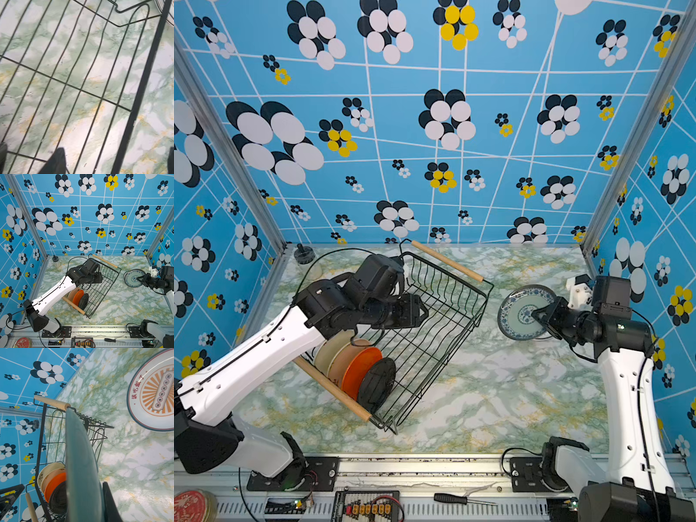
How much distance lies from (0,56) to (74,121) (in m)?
0.162

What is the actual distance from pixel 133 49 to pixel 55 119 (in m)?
0.203

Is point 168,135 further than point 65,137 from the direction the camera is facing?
Yes

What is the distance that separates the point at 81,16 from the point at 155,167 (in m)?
0.340

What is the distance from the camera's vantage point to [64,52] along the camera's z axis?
1.129ft

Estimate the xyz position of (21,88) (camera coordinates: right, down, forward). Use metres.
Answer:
(-0.103, -0.002, 0.332)

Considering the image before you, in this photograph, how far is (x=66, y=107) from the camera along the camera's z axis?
357 mm

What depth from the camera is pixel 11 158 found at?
34.0cm

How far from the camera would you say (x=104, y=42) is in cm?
36.6

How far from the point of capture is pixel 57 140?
0.358 meters

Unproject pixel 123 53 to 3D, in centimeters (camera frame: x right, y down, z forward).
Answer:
(7.9, -6.6, 38.2)

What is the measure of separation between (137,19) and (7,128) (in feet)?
1.014

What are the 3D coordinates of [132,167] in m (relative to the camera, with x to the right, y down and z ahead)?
(0.099, 0.151, 0.413)

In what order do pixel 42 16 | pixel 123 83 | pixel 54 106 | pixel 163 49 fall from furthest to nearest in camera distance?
pixel 163 49
pixel 123 83
pixel 54 106
pixel 42 16

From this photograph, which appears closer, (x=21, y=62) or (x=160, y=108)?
(x=21, y=62)

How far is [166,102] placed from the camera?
428mm

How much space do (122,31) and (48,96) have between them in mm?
188

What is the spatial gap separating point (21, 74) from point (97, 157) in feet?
0.656

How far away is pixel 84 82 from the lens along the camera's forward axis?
1.185 feet

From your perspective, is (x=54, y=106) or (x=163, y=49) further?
(x=163, y=49)

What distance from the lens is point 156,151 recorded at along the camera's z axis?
16.89 inches

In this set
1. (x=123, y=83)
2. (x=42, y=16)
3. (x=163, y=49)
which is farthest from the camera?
(x=163, y=49)

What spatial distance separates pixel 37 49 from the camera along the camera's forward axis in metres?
0.331
